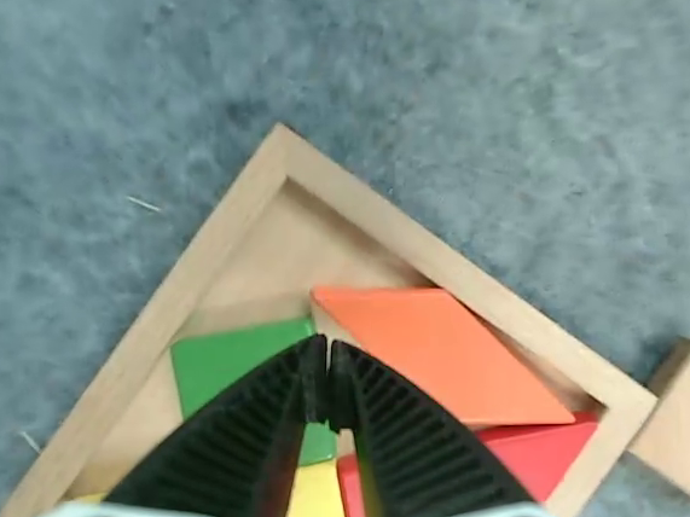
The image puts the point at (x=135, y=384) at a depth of 13.7 centimeters.
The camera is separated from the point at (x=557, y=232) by 14.6 centimeters.
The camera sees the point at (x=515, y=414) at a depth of 13.8 centimeters.
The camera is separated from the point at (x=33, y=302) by 14.4 centimeters.
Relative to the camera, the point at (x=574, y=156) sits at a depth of 14.5 centimeters.
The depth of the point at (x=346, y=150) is 14.4 centimeters.
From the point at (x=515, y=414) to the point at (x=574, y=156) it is 7.0 centimeters.
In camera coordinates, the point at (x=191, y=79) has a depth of 14.3 centimeters.
